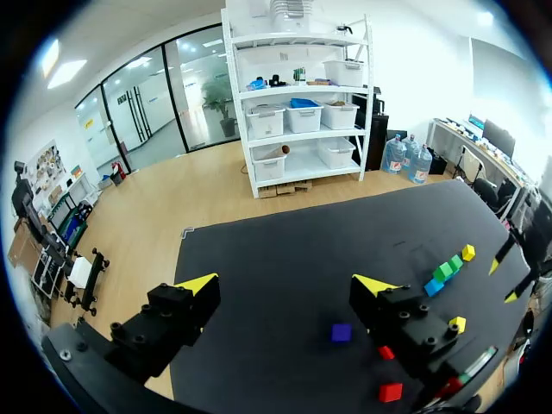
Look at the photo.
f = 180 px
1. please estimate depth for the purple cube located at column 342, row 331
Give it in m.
0.231 m
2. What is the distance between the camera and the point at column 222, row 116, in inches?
102.0 in
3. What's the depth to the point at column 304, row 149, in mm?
1952 mm
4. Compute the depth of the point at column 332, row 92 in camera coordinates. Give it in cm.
156.1 cm
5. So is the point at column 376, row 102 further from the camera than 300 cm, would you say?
no
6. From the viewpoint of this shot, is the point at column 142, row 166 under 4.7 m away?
yes
